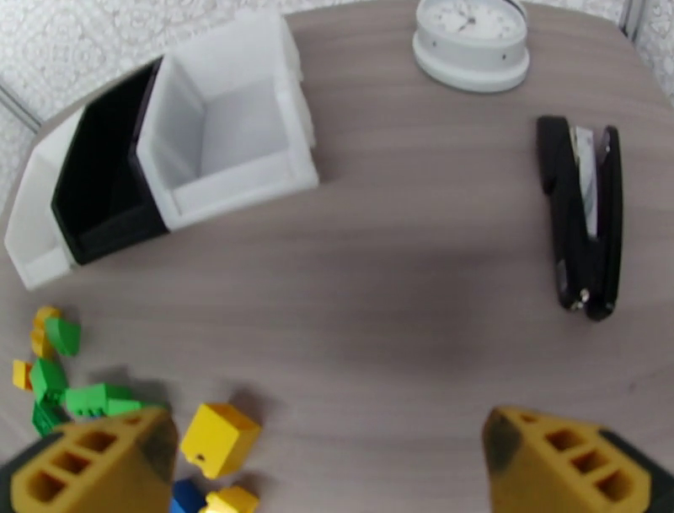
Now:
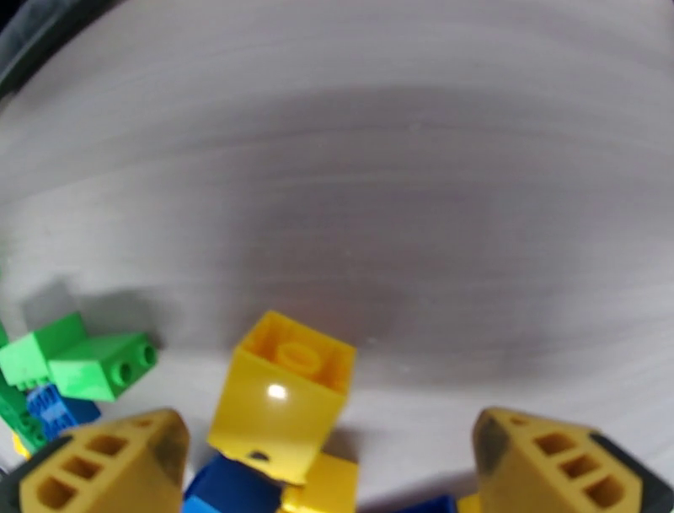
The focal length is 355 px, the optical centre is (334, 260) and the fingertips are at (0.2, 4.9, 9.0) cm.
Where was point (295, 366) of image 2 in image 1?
[228, 419]
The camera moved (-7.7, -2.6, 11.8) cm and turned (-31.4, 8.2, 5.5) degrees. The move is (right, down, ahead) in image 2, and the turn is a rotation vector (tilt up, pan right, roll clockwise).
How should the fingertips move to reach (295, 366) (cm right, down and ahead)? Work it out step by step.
In image 1: (228, 419)
Lens distortion: too large to triangulate
Depth ≈ 9.0 cm
Right of the camera = (x - centre x) * depth / focal length = (295 - 334) * 9.0 / 355 = -1.0 cm
Down from the camera = (y - centre y) * depth / focal length = (366 - 260) * 9.0 / 355 = 2.7 cm
From the fingertips = (right, down, depth) - fingertips = (-1.0, 2.7, 9.0) - (0.2, 4.9, 9.0) = (-1.2, -2.2, 0.0) cm
Between the fingers? no
